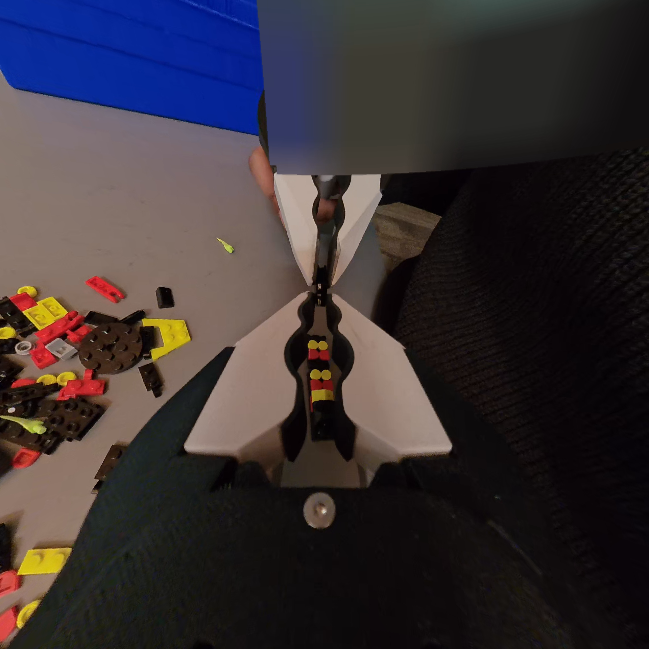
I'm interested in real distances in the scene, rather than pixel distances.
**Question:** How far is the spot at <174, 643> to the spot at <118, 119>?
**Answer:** 16 inches.

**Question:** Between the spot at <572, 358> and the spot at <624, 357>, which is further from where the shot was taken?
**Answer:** The spot at <572, 358>.

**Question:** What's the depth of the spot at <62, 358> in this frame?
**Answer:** 6 inches.

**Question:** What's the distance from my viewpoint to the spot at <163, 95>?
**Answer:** 11 inches.

